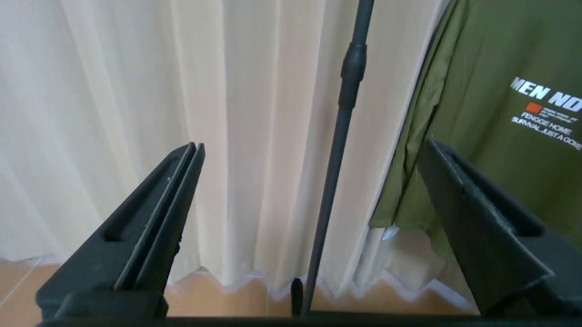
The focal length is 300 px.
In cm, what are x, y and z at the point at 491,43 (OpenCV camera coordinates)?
(34.0, -19.8, 49.3)

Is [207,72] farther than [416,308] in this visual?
No

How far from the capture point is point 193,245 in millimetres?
973

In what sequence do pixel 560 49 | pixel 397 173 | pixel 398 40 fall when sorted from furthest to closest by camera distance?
pixel 397 173 → pixel 398 40 → pixel 560 49

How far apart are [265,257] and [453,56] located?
775 millimetres

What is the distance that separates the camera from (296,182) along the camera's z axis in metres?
0.75

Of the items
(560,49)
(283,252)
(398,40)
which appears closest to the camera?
(560,49)

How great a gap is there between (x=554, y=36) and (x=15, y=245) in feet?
4.75

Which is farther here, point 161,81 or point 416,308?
point 416,308

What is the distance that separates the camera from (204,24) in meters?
0.55

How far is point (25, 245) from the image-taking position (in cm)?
96.3

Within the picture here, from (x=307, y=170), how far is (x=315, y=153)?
0.05 m

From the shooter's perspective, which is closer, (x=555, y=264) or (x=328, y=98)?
(x=555, y=264)

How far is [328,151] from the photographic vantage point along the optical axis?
29.36 inches

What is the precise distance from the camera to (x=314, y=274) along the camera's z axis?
2.283 feet

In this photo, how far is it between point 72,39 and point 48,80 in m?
0.11

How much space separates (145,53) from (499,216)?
0.65 metres

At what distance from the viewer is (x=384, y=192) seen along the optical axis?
2.401ft

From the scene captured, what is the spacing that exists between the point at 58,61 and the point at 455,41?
76.5cm

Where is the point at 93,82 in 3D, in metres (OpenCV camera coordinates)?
(-0.406, -0.167, 0.622)

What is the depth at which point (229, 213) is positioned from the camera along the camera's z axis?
803 millimetres

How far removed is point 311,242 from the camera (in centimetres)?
96.2

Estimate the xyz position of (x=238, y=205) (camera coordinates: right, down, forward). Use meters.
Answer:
(-0.132, 0.118, 0.811)
